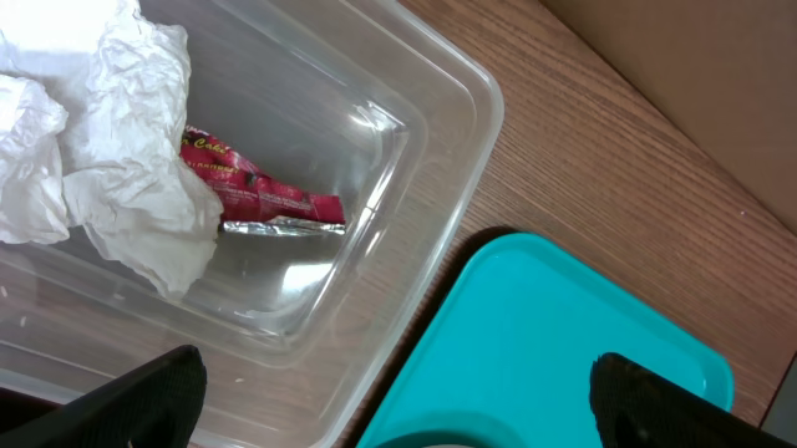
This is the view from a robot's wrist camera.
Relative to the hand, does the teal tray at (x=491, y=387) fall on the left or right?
right

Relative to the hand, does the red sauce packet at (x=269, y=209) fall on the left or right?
left

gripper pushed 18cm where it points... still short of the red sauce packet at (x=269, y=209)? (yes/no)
no

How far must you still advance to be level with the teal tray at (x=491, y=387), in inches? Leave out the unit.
6.1

